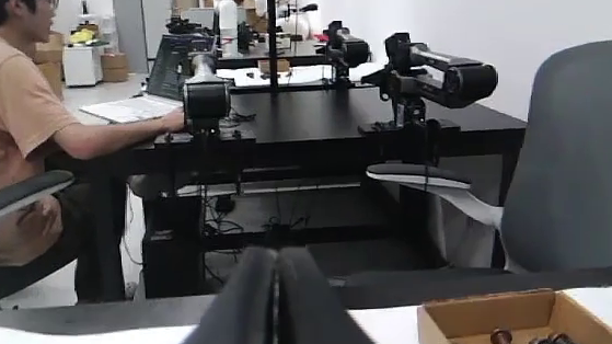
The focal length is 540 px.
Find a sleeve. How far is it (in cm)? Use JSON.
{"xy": [31, 111], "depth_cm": 128.0}
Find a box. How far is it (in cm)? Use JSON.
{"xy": [463, 323], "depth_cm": 54.4}
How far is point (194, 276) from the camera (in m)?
1.67
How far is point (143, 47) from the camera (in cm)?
630.7
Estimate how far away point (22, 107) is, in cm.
127.8
